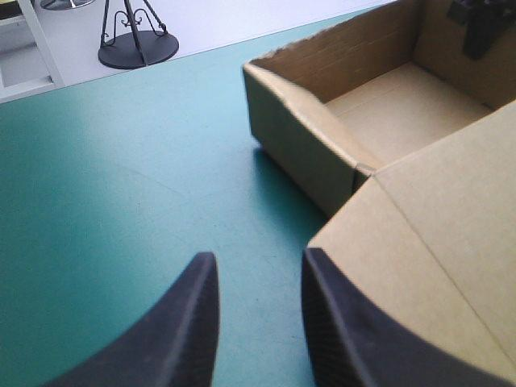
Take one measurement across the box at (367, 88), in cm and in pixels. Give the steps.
Actual size ≈ 26.4 cm
Opposite edges: (267, 153), (466, 26)
Apparent size = √((466 − 267)² + (153 − 26)²) = 236 px
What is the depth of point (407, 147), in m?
0.432
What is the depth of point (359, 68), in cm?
49.5
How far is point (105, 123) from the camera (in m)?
0.546
